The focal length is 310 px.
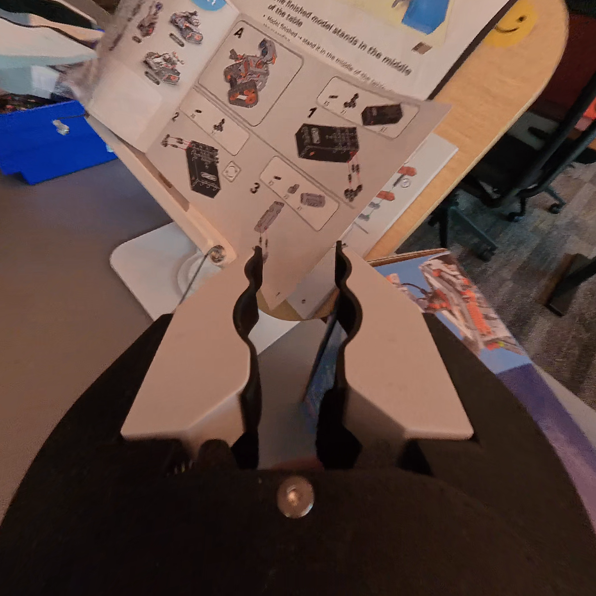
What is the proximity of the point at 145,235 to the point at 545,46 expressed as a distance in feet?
1.39

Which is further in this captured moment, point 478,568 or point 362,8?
point 362,8

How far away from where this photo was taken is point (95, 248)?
0.40 meters

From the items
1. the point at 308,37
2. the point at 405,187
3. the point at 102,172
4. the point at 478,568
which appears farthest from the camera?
the point at 102,172

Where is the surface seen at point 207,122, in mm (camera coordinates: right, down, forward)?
(-65, -127, 218)

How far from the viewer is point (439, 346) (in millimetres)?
83

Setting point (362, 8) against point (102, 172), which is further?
point (102, 172)

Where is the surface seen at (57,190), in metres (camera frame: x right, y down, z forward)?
(-0.339, -0.153, 0.436)

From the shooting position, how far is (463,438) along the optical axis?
0.209 feet

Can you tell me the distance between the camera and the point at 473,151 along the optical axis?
161 millimetres

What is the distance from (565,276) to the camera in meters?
1.62

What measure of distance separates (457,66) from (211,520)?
217 millimetres

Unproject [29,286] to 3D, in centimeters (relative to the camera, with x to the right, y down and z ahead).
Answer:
(-30.0, -1.4, 35.3)

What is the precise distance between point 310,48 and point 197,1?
3.61 inches

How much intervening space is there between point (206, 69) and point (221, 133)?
5.4 centimetres

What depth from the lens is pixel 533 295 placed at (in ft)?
5.03

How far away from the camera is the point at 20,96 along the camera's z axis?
41.3 cm

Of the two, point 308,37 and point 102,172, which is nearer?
point 308,37

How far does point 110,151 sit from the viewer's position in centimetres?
47.7

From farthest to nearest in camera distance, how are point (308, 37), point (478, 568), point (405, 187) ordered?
point (308, 37)
point (405, 187)
point (478, 568)

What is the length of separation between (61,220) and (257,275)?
422 mm

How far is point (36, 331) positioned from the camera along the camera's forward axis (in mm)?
328
